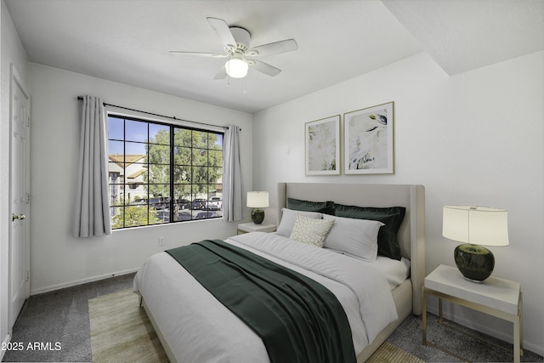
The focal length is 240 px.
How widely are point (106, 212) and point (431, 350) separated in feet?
12.3

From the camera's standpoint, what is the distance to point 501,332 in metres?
2.04

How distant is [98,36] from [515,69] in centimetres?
369

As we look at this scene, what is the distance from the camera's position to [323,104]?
3.48 m

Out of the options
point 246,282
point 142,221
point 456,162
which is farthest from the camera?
point 142,221

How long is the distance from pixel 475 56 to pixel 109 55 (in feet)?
11.5

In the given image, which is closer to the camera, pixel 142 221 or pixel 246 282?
pixel 246 282

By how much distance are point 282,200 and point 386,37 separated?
249cm

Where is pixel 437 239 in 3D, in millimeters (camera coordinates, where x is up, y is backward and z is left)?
(-584, -2418, -1669)

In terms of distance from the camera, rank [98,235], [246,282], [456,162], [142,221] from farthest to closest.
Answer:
[142,221]
[98,235]
[456,162]
[246,282]

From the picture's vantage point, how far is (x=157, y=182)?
3764mm

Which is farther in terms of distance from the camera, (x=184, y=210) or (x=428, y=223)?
(x=184, y=210)

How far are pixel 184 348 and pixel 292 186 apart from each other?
2722mm

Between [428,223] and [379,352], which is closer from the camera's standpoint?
[379,352]

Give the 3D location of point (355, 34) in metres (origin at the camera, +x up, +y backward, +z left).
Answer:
(1.34, -2.18, -0.76)

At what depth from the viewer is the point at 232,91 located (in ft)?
11.8

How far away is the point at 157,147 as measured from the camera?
12.4 feet

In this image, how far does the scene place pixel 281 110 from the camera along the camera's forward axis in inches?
164

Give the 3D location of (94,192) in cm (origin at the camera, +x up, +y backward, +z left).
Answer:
(-14, -305, 226)

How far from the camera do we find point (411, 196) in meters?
2.35

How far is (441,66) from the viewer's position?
7.16ft

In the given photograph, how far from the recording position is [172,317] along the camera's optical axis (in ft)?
5.12

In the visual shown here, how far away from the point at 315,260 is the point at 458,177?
1.59 metres
